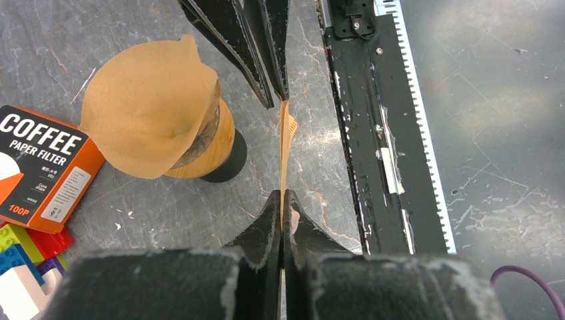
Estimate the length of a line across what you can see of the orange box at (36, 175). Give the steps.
Real size ≈ 14.1 cm
Opposite edges: (19, 224), (56, 120)
Size in pixels = √((56 − 19)² + (224 − 120)²) = 110 px
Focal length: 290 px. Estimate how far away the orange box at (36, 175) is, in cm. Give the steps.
Distance from the camera = focal length × real size / size in pixels = 290 × 14.1 / 110 = 37.2 cm
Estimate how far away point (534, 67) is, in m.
0.454
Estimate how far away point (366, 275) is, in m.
0.032
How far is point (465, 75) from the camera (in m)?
0.454
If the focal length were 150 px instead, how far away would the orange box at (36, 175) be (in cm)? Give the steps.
Distance from the camera = focal length × real size / size in pixels = 150 × 14.1 / 110 = 19.2 cm
